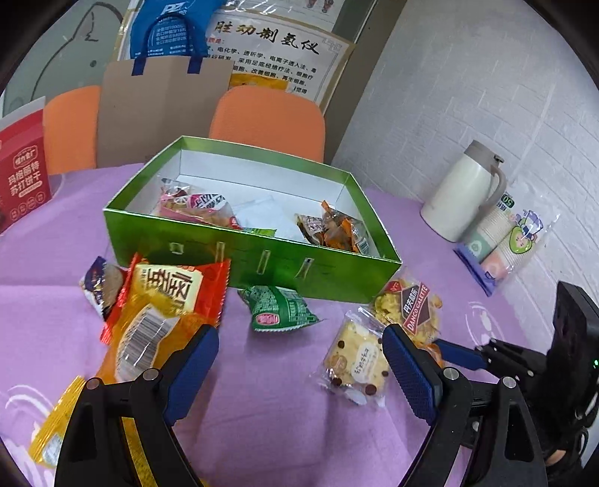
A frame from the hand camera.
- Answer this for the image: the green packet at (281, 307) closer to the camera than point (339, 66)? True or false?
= true
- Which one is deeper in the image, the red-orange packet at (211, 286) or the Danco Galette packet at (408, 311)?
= Danco Galette packet
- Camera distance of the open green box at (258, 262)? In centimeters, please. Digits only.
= 18.9
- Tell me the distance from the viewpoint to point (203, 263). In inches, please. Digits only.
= 7.3
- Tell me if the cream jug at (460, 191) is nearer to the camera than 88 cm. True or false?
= true
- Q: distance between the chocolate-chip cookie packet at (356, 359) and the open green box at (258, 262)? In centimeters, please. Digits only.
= 11.7
